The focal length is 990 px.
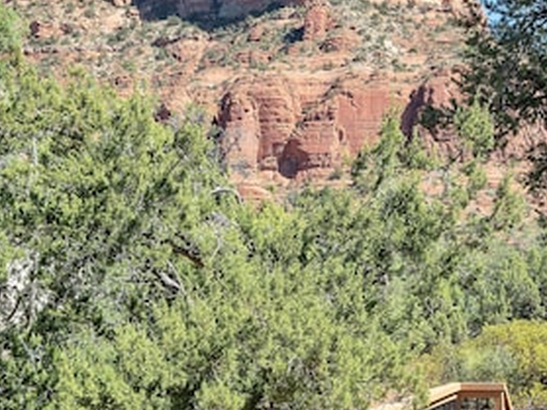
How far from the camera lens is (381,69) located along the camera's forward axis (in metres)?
67.9

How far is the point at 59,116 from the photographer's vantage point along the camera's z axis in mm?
7764

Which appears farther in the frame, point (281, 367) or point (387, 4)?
point (387, 4)

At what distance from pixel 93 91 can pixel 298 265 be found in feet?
7.40

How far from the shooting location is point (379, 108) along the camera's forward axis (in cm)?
6719

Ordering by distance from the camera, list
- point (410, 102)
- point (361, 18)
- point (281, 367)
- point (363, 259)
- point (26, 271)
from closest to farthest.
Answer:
point (281, 367)
point (26, 271)
point (363, 259)
point (410, 102)
point (361, 18)

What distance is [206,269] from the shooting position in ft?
21.6

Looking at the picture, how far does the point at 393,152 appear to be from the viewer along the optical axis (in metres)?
10.1

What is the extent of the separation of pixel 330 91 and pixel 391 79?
443cm

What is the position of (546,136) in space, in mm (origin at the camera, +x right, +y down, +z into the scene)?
(4227, -1065, 15283)

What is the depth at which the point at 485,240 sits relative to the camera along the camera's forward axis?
10.9m

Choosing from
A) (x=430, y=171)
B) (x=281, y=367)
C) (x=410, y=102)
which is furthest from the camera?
(x=410, y=102)

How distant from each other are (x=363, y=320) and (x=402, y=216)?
311 cm

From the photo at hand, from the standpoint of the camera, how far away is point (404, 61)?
221ft

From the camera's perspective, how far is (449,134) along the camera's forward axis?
1383 centimetres

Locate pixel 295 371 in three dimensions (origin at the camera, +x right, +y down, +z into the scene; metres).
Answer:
(0.12, 0.96, 5.68)

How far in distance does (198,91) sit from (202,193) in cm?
5588

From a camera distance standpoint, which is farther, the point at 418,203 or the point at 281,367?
the point at 418,203

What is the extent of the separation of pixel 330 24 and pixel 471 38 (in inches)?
2413

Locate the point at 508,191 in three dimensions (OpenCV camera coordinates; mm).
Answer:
(2852, -167, 11936)

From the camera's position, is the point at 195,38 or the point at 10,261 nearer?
the point at 10,261

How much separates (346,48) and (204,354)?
67210mm

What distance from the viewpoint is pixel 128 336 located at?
18.2 feet
